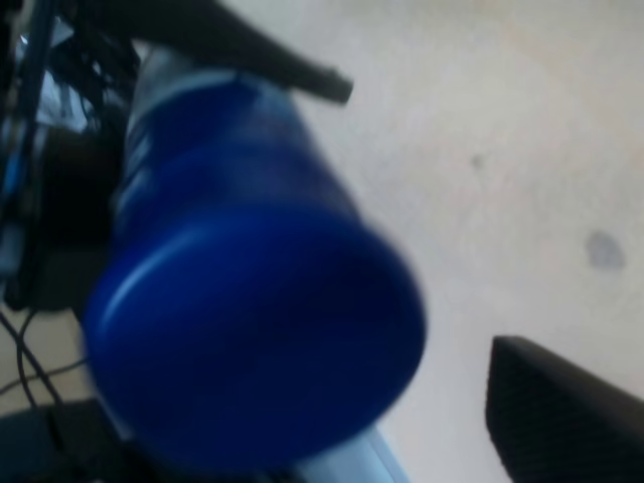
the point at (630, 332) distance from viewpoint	0.355 m
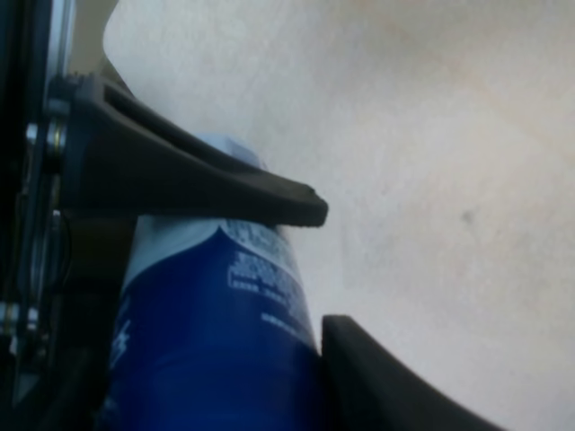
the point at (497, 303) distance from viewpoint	0.378 m
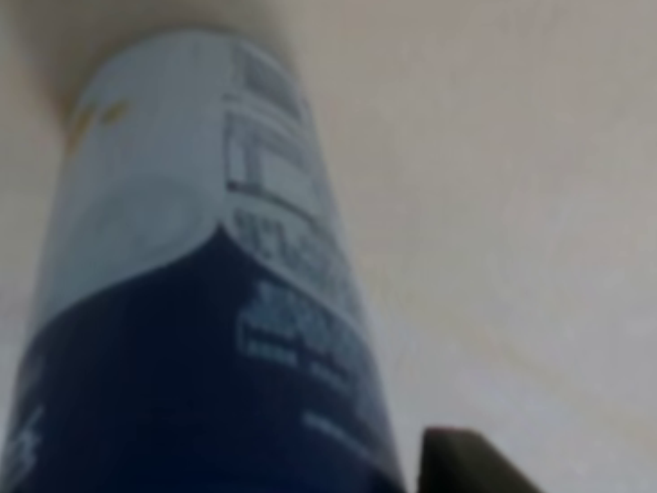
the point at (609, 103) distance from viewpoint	0.257 m
